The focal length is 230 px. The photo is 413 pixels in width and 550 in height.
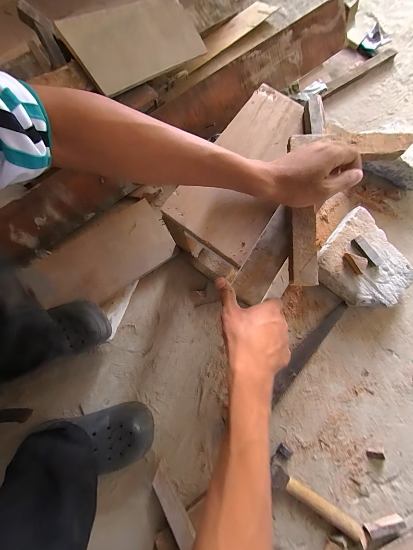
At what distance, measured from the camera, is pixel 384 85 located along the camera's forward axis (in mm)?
731

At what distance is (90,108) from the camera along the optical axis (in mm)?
216

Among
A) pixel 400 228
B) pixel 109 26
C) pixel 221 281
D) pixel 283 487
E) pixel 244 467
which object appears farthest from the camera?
pixel 400 228

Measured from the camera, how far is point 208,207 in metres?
0.402

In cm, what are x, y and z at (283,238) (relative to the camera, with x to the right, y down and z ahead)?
(12.0, -5.8, 36.3)

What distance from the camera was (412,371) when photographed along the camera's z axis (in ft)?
1.814

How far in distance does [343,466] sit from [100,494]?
1.758 ft

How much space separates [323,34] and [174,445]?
116.3 cm

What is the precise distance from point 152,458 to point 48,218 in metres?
0.601

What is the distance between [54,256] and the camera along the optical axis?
1.910 feet

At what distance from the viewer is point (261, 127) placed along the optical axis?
437 mm

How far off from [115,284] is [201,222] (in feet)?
0.980

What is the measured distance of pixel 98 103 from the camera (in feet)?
0.715

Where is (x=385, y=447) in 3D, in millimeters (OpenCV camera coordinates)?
(404, 389, 522)

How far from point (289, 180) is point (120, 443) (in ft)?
1.833

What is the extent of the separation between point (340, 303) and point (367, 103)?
2.106 ft

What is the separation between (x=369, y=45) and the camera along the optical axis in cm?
73.5

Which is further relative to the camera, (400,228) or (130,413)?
(400,228)

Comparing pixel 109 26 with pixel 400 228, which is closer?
pixel 109 26

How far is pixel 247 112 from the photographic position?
440 millimetres

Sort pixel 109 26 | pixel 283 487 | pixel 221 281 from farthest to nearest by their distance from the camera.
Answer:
pixel 109 26 → pixel 283 487 → pixel 221 281

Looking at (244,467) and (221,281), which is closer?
(244,467)

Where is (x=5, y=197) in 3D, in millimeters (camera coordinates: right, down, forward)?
(-495, -191, 571)
